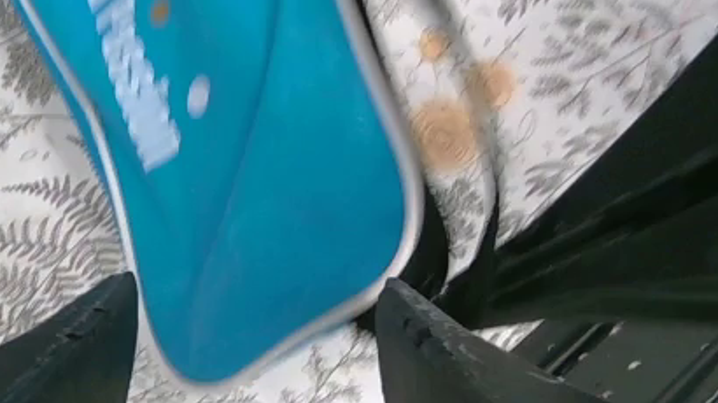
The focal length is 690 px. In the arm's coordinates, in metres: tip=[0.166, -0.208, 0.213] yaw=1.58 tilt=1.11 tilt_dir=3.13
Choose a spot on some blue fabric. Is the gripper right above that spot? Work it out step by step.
Blue fabric: pixel (316, 177)
Spot straight below the gripper: (247, 309)
Error right in the picture ~ 0.018 m
Error up in the picture ~ 0.034 m
Picture right, in the arm's axes = (cos(yaw), sin(yaw)) = (cos(1.58), sin(1.58)) = (-0.009, 1.000)
Picture up, in the arm's axes = (-sin(yaw), cos(yaw)) = (-1.000, -0.009)
Move = error right * picture right + error up * picture up = 0.018 * (-0.009, 1.000) + 0.034 * (-1.000, -0.009) = (-0.034, 0.018) m
New position = tip + move = (0.166, -0.208) + (-0.034, 0.018) = (0.132, -0.190) m
Length of the move = sqrt((-0.034)**2 + 0.018**2) = 0.038 m
Lined up (within 0.02 m)? 0.038 >= 0.02, so no
